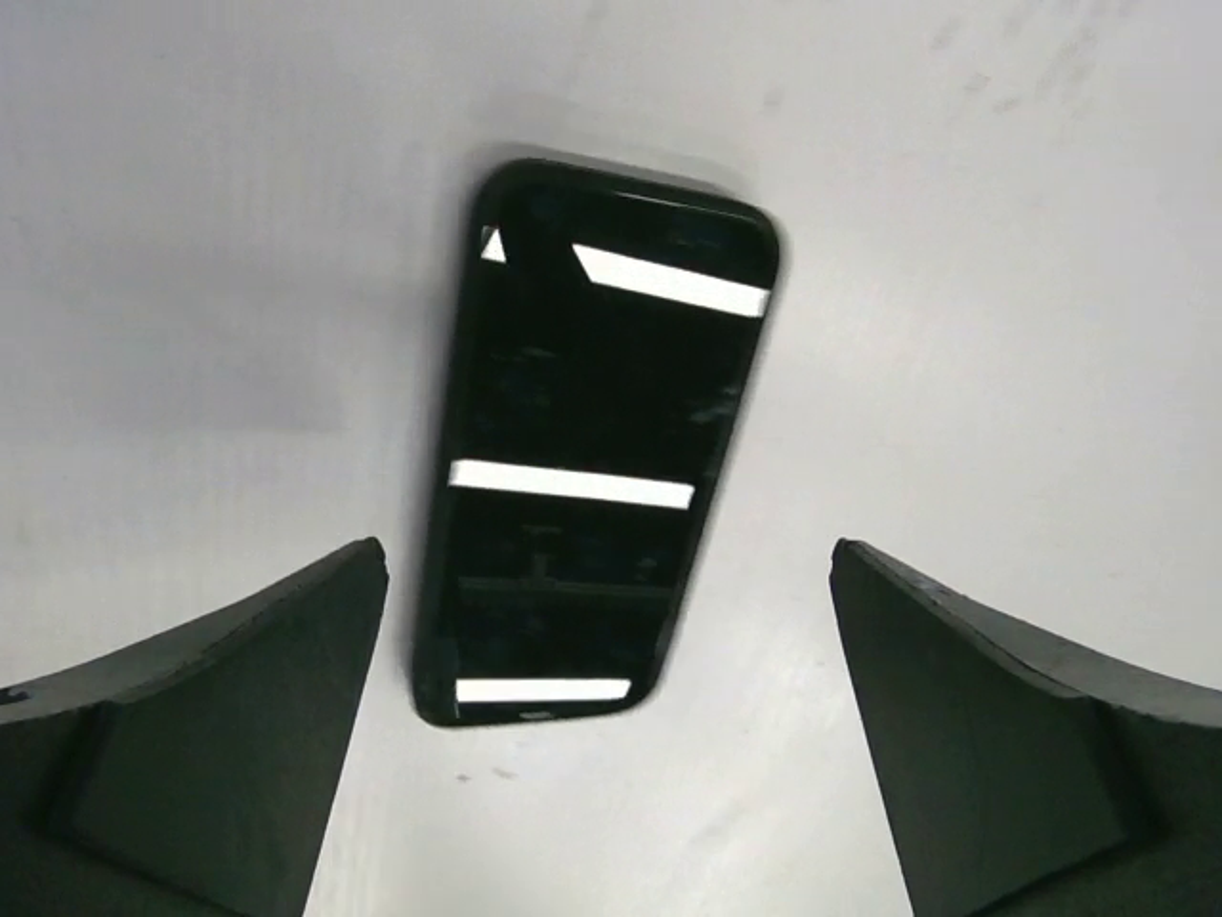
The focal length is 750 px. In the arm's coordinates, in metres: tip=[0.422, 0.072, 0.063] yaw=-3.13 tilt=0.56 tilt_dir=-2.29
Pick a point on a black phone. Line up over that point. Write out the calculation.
Black phone: pixel (594, 442)
Where the gripper would land: (544, 469)
Gap right in the picture ≈ 0.012 m
Gap up in the picture ≈ 0.006 m
Picture right, in the arm's axes = (cos(yaw), sin(yaw)) = (cos(-3.13), sin(-3.13)) = (-1.000, -0.012)
Picture up, in the arm's axes = (-sin(yaw), cos(yaw)) = (0.012, -1.000)
Move = gap right * picture right + gap up * picture up = 0.012 * (-1.000, -0.012) + 0.006 * (0.012, -1.000) = (-0.012, -0.006) m
Goal = tip + move = (0.422, 0.072) + (-0.012, -0.006) = (0.410, 0.066) m
Distance to move = sqrt((-0.012)^2 + (-0.006)^2) = 0.013 m
Lined up before the move (within 0.02 m)? 0.013 < 0.02, so yes
